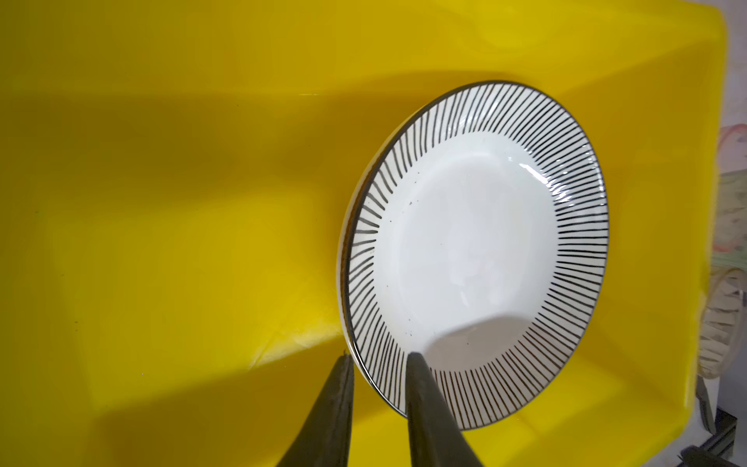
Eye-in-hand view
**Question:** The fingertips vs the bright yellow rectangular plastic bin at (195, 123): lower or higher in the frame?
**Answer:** lower

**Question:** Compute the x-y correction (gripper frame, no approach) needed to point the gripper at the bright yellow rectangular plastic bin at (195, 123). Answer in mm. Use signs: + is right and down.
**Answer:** -93, -70

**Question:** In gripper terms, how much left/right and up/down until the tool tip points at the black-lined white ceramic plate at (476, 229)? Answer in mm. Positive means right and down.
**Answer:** +73, -1

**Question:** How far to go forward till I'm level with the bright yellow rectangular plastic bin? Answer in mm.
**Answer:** 85

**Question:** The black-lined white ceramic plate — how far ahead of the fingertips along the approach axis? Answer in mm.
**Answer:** 104

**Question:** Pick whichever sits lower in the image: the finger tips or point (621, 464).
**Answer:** point (621, 464)

